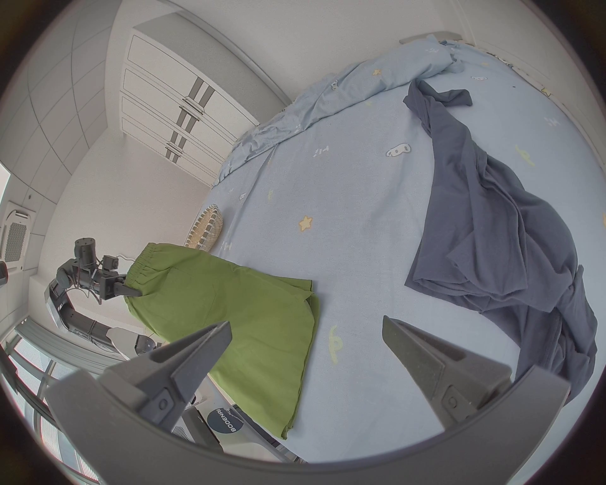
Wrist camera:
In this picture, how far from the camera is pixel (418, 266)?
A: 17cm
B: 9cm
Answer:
A
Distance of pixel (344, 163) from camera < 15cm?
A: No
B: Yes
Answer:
A
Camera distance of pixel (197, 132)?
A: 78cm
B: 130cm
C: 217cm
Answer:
B
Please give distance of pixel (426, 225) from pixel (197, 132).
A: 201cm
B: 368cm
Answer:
A
